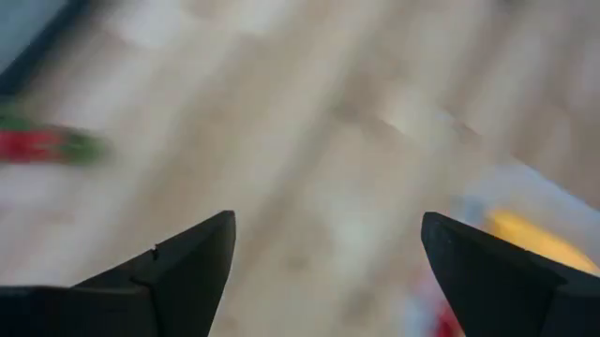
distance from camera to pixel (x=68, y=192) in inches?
9.9
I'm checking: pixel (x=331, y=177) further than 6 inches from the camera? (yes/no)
Yes
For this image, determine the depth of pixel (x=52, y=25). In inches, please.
10.0
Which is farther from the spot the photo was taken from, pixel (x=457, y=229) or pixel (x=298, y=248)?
pixel (x=298, y=248)
